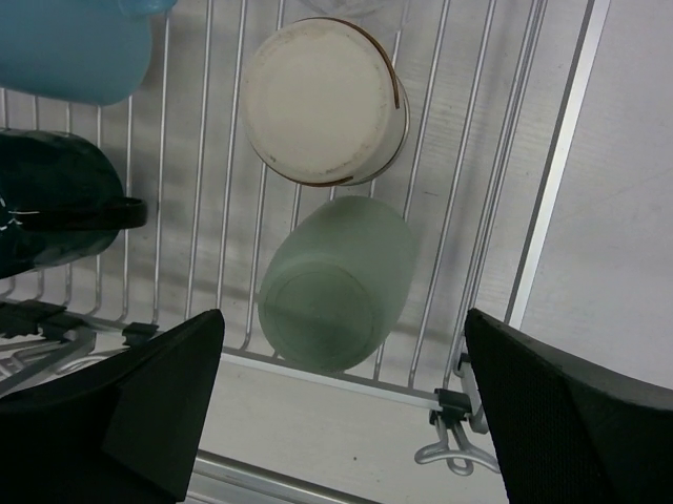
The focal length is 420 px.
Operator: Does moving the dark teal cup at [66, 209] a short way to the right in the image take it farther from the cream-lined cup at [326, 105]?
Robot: No.
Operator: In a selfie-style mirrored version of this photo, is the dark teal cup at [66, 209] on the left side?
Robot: No.
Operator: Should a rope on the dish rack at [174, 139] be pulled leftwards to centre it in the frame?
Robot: No.
